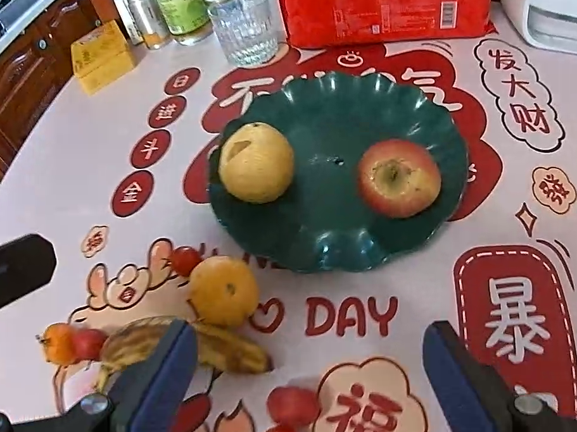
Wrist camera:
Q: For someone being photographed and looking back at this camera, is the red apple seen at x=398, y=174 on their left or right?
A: left
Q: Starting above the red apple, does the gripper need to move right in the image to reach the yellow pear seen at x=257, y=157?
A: no
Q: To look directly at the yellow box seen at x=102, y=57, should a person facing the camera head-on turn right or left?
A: right
